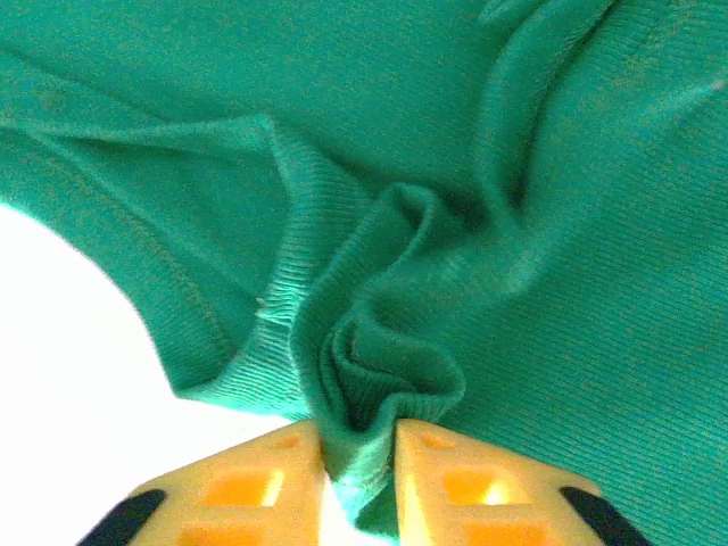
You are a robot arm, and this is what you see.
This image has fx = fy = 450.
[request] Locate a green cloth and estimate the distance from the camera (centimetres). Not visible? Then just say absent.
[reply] <375, 375>, 9 cm
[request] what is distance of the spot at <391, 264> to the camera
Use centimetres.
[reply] 10 cm
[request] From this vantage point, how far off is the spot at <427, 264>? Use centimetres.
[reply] 10 cm
